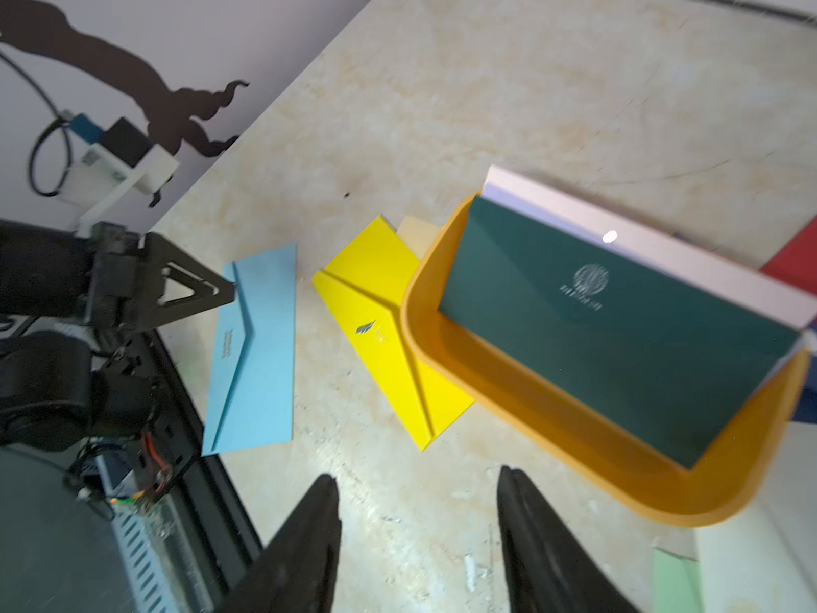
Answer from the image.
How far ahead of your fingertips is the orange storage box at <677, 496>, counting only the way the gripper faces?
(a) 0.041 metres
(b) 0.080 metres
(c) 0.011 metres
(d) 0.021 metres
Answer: b
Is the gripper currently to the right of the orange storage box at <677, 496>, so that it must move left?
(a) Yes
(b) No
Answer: b
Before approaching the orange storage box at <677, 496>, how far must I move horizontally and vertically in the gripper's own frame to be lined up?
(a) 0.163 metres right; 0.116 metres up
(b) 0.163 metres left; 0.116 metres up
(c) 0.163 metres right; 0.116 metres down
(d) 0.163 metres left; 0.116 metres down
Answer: c
